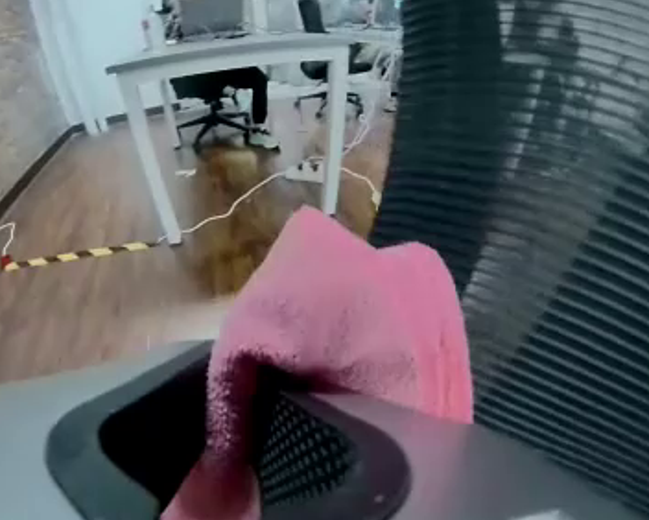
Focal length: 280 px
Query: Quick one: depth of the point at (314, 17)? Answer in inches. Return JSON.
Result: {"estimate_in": 68.3}
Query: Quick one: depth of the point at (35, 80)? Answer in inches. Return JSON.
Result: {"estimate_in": 47.1}
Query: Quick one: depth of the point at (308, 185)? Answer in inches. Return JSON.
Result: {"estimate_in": 58.2}
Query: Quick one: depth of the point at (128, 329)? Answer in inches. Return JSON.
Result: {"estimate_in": 30.8}
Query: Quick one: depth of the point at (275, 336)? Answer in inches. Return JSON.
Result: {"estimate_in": 3.7}
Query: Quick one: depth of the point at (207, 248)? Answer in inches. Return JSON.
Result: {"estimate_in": 42.5}
